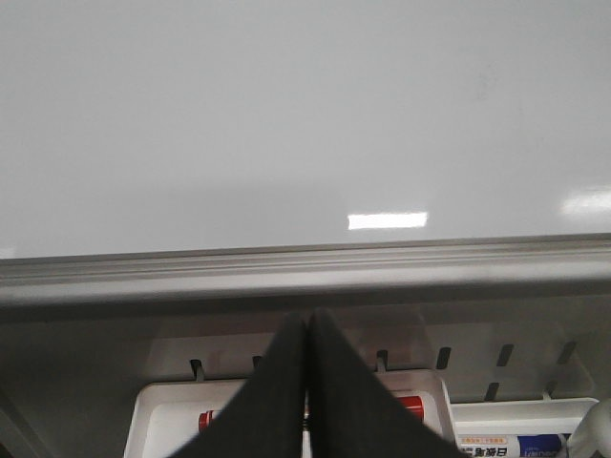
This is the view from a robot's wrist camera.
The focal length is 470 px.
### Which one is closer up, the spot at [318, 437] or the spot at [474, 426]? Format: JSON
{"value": "spot at [318, 437]"}

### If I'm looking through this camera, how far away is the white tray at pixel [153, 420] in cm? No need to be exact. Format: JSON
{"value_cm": 31}

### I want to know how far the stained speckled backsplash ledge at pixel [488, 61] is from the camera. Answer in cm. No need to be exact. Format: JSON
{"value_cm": null}

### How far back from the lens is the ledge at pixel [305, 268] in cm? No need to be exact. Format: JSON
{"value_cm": 20}

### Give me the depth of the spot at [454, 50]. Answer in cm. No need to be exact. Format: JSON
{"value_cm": 20}

